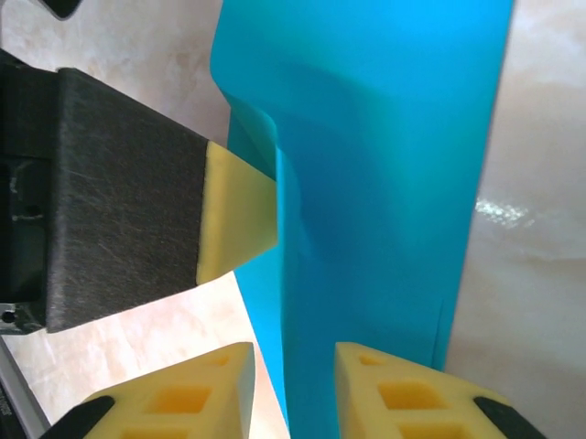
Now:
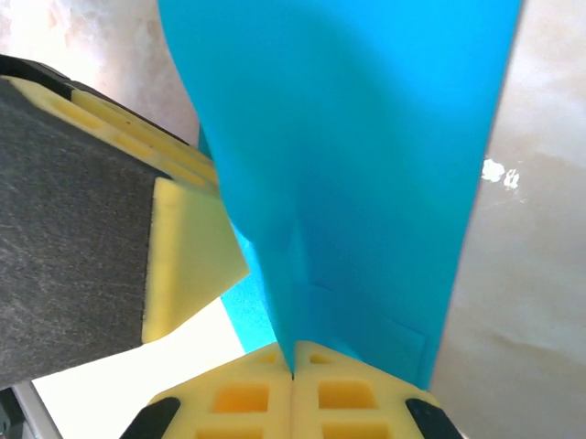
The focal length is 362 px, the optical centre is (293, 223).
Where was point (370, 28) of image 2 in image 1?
[374, 15]
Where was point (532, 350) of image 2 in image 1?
[567, 264]
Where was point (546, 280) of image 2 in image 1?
[566, 193]
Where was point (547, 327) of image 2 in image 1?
[576, 238]
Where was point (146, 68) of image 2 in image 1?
[177, 93]
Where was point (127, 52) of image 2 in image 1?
[159, 84]
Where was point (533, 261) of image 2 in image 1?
[551, 178]
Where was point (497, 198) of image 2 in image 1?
[507, 130]
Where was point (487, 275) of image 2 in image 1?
[511, 202]
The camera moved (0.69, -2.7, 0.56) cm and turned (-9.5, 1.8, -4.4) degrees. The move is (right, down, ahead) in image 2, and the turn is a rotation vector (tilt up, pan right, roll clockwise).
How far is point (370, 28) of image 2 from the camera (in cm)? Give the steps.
Same point in image 1: (374, 15)
Lens distortion: small
With the camera's turn undone = (374, 15) rotated by (9.5, -1.8, 4.4) degrees = (391, -64)
Disparity in y = -64 − 28 = -92 px
Pixels from centre = -64 − 223 = -287 px
Depth = (focal length × move down − pixels from centre × move ahead) ÷ disparity = (362 × (-2.7) − (-287) × 0.56) ÷ (-92) = (-977.4 − (-160.72)) ÷ (-92) = -816.68 ÷ (-92) = 8.9 cm
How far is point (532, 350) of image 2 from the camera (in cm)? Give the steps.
Same point in image 1: (567, 264)
Lens distortion: small
With the camera's turn undone = (567, 264) rotated by (9.5, -1.8, 4.4) degrees = (546, 223)
Disparity in y = 223 − 350 = -127 px
Pixels from centre = 223 − 223 = 0 px
Depth = (focal length × move down − pixels from centre × move ahead) ÷ disparity = (362 × (-2.7) − 0 × 0.56) ÷ (-127) = (-977.4 − 0) ÷ (-127) = -977.4 ÷ (-127) = 7.7 cm
